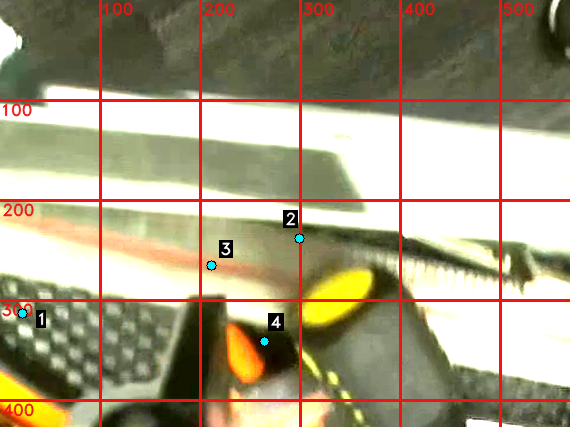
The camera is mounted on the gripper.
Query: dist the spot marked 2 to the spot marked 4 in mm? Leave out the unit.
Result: 32
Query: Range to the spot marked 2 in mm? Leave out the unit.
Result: 251
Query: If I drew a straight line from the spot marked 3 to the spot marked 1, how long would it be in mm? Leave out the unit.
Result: 54
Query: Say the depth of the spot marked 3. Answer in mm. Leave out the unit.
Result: 248
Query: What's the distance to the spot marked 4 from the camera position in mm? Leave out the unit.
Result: 252
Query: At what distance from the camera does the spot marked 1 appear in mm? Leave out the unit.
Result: 249
